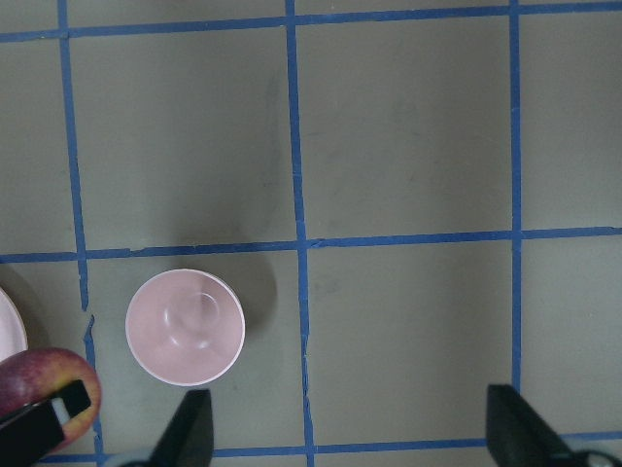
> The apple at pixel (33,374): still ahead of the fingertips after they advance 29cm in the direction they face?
No.
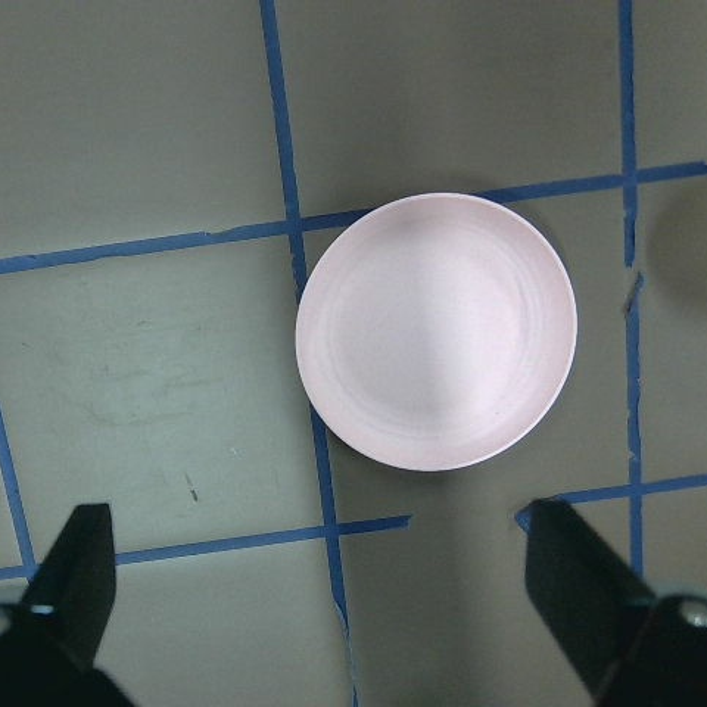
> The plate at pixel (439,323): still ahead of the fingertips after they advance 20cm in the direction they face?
Yes.
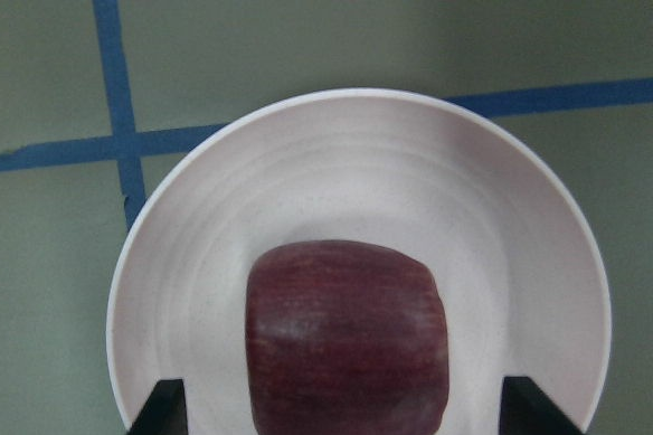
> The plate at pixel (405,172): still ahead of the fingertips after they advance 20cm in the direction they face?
No.
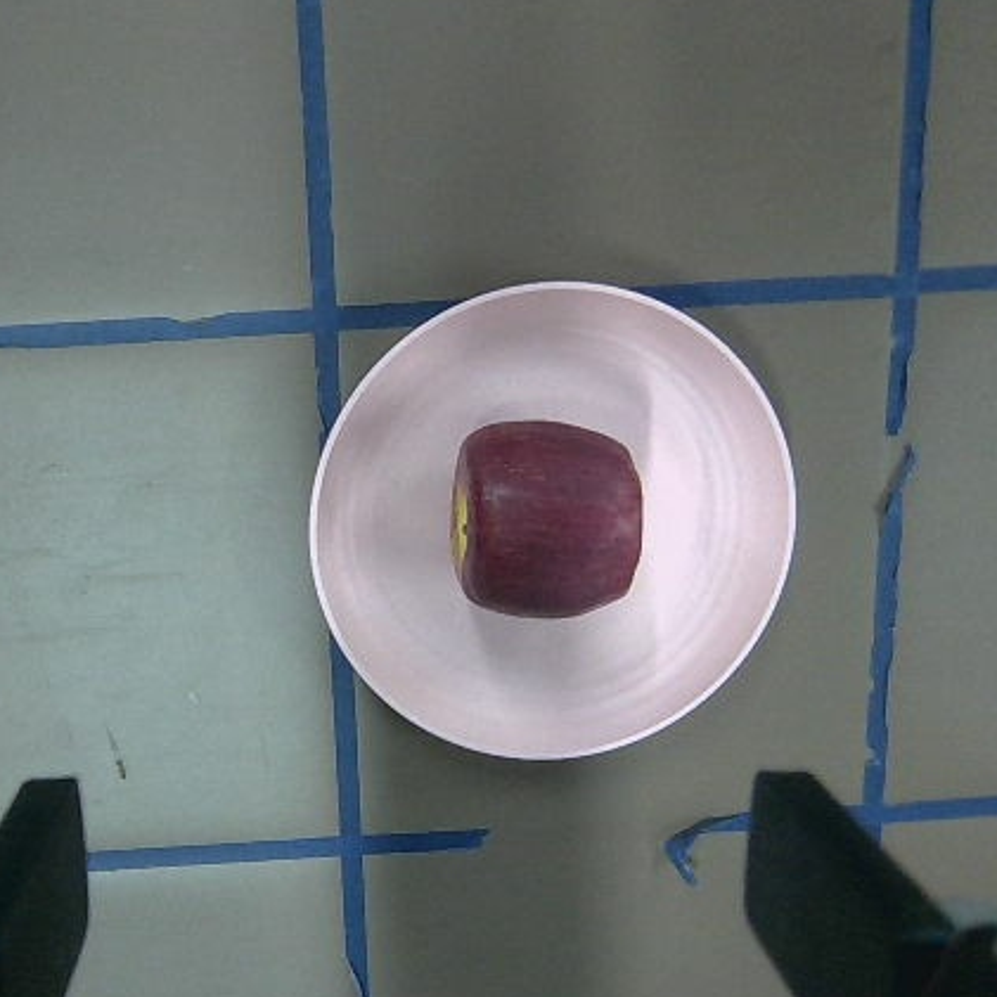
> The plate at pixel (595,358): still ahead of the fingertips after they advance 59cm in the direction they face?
No.
